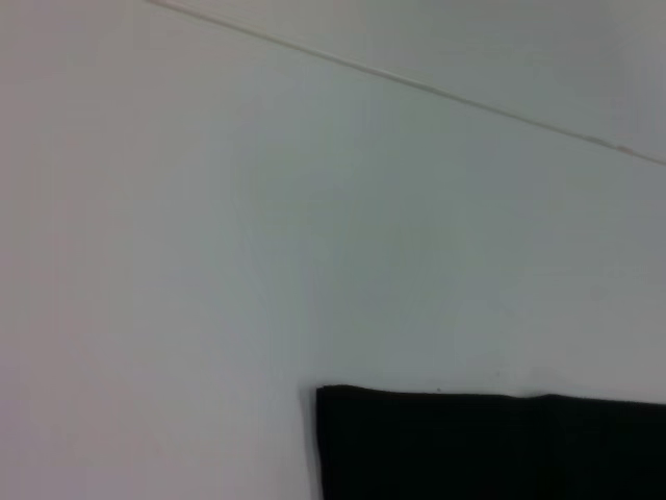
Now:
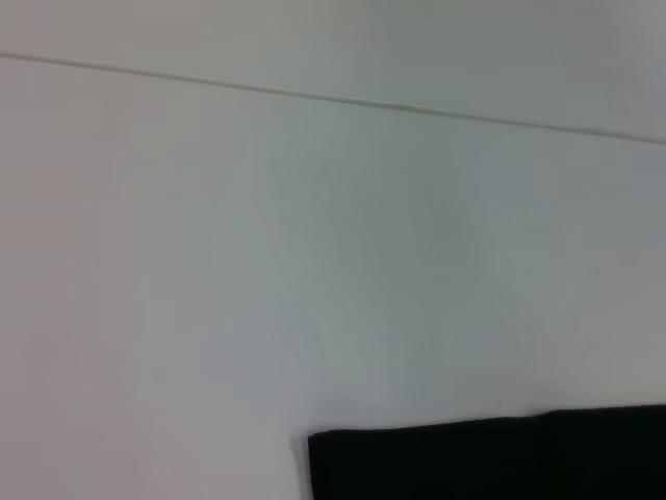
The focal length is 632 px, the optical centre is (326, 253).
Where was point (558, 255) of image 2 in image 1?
[559, 252]
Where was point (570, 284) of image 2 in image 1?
[569, 281]
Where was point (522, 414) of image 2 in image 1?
[519, 395]
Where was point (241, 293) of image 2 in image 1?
[260, 243]
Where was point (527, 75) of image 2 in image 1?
[540, 80]
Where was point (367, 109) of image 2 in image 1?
[390, 88]
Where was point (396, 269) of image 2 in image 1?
[409, 242]
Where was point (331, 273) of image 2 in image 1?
[346, 237]
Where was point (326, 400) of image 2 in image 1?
[335, 356]
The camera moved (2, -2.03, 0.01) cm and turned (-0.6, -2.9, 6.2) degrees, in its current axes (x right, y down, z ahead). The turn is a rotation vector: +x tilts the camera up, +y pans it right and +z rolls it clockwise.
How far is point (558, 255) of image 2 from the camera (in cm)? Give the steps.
Match in image 1: (559, 252)
Lens distortion: small
Corrected for the turn = (559, 252) rotated by (0.6, 2.9, -6.2) degrees = (594, 218)
Shift in y = 218 - 255 = -37 px
Pixels from centre = 218 - 253 = -35 px
Depth = (focal length · move down - pixels from centre · move ahead) / shift = (632 · (-2.03) - (-35) · 0.01) / (-37) = (-1282.96 - (-0.35)) / (-37) = -1282.61 / (-37) = 34.7 cm
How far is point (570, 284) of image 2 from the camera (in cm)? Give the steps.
Match in image 1: (569, 281)
Lens distortion: small
Corrected for the turn = (569, 281) rotated by (0.6, 2.9, -6.2) degrees = (608, 246)
Shift in x = 608 - 570 = 38 px
Pixels from centre = 608 - 326 = 282 px
Depth = (focal length · move right - pixels from centre · move ahead) / shift = (632 · 2 - 282 · 0.01) / 38 = (1264 - 2.82) / 38 = 1261.18 / 38 = 33.2 cm
